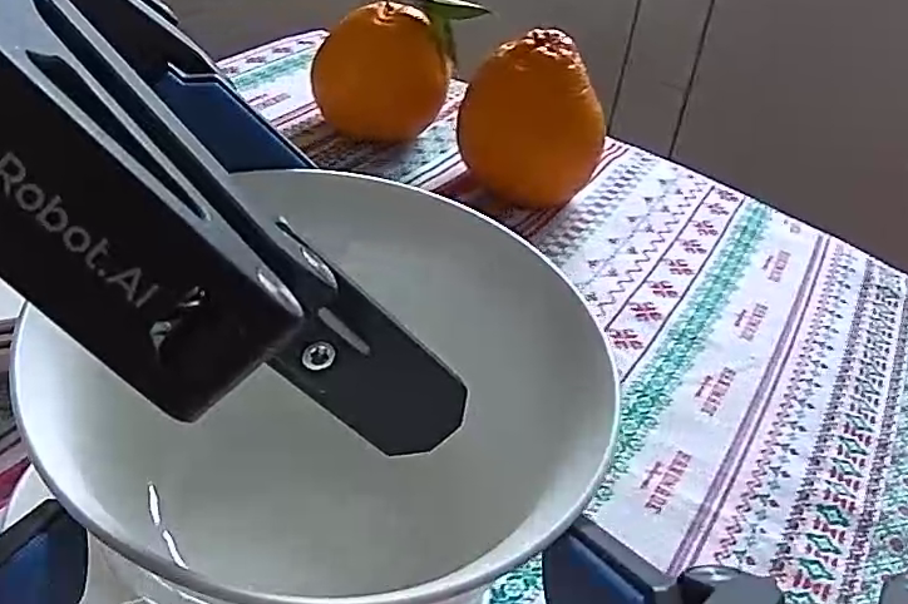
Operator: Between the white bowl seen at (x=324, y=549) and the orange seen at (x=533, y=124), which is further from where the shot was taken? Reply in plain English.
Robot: Out of the orange seen at (x=533, y=124) and the white bowl seen at (x=324, y=549), the one further from the camera is the orange.
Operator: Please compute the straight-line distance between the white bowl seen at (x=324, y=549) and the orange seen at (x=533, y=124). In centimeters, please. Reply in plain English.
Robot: distance from the white bowl seen at (x=324, y=549) to the orange seen at (x=533, y=124) is roughly 34.5 cm
